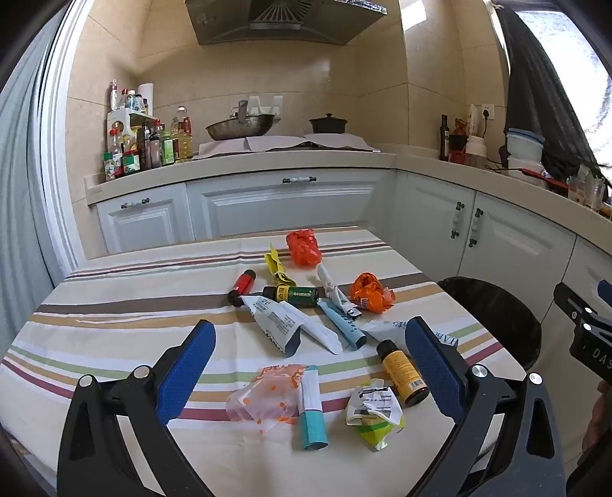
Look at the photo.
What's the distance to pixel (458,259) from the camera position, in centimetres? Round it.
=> 65 centimetres
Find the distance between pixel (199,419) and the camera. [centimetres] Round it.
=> 15 centimetres
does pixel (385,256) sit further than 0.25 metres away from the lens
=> Yep
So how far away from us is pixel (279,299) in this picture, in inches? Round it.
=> 11 inches
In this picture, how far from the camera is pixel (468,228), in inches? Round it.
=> 23 inches
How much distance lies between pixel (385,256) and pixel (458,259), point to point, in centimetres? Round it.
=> 41 centimetres
